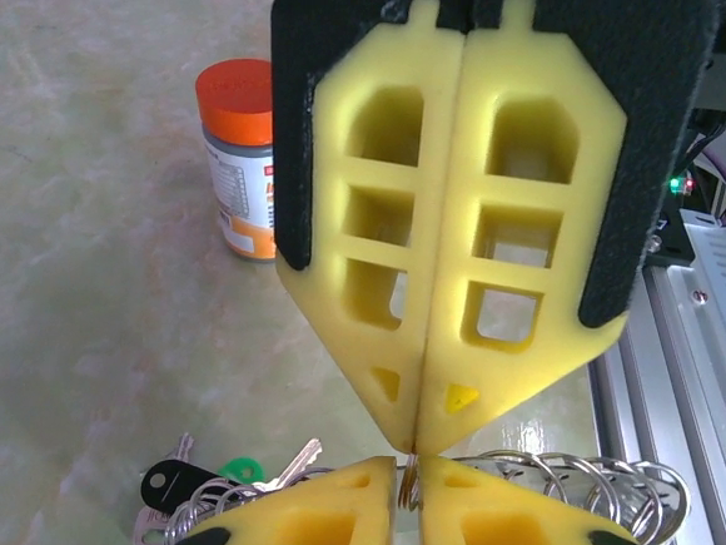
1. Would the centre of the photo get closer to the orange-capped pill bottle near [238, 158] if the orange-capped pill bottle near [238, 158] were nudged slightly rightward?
Yes
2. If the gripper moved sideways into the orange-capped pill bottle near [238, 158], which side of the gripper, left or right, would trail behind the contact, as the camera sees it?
Right
